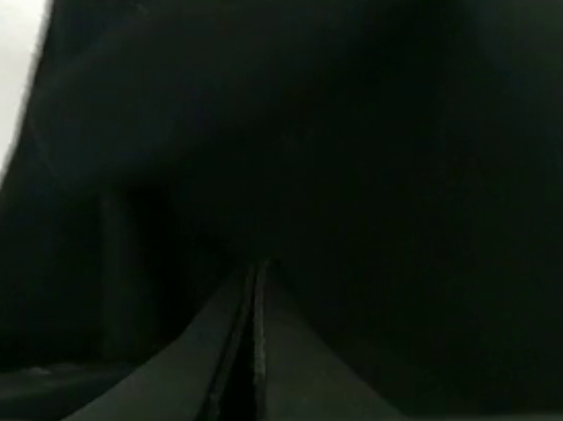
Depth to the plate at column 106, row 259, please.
This image doesn't seem to have a plate in it.
What's the length of the vector from point column 319, row 300 to point column 485, row 9?
77 millimetres
The fabric at column 547, row 189 is how far from the camera?
140 millimetres
closest to cam between point column 547, row 120 and point column 109, row 362?
point column 547, row 120
